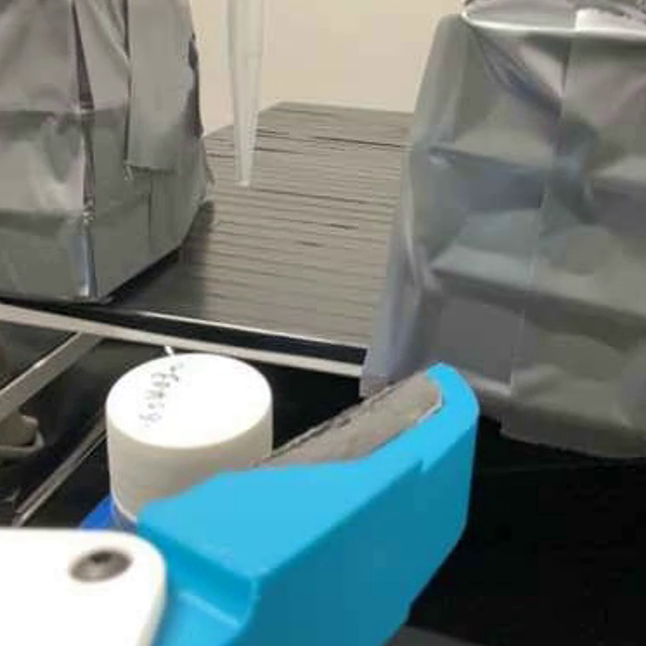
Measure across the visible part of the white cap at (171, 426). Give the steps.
Physical size ≈ 3.9 cm
Opposite edges: (110, 455), (265, 383)
Size in pixels = √((265 - 110)² + (455 - 383)²) = 171 px
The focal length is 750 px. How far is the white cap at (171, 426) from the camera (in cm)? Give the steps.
Distance = focal length · physical size / size in pixels = 750 · 3.9 / 171 = 17.1 cm
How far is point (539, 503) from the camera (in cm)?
42.3
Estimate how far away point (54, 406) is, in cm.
48.9
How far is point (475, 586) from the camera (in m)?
0.362
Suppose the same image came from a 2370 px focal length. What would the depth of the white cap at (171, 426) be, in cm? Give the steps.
Distance = focal length · physical size / size in pixels = 2370 · 3.9 / 171 = 54.1 cm
